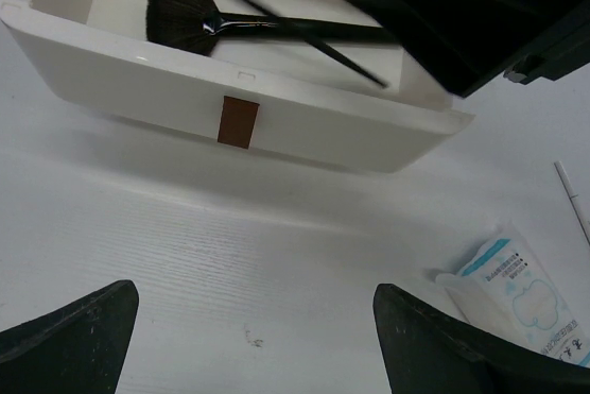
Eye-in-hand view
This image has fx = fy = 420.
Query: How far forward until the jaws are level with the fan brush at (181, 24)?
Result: 20.7 cm.
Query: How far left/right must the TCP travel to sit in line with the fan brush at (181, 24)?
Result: 5.6 cm to the left.
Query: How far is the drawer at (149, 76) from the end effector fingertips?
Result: 14.7 cm.
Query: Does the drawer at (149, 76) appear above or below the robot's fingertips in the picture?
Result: Above.
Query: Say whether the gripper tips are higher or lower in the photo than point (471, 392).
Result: Higher.
